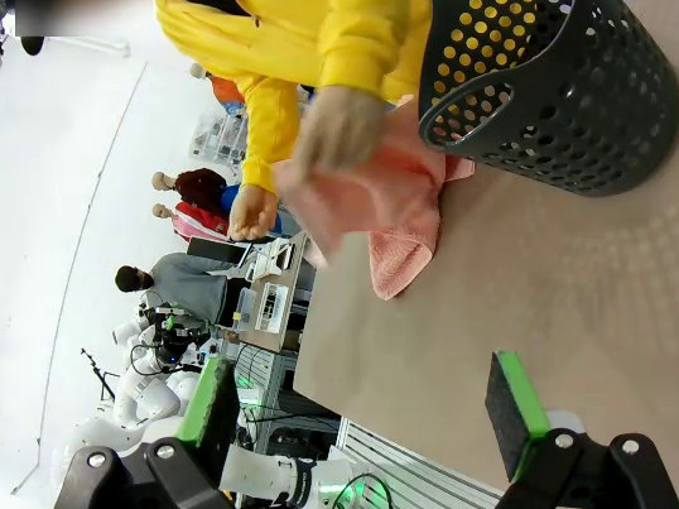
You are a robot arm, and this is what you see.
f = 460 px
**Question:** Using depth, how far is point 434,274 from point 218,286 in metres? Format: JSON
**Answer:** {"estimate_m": 2.729}

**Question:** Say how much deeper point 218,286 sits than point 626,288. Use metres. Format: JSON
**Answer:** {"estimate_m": 2.863}

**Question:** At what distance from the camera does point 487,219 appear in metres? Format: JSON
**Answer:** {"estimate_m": 0.632}

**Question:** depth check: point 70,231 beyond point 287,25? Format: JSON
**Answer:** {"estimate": true}

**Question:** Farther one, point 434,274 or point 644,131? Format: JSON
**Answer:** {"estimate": "point 434,274"}

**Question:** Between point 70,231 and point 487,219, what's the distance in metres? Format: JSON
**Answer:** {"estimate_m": 4.230}

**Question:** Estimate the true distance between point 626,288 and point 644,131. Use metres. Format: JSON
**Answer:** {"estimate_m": 0.152}

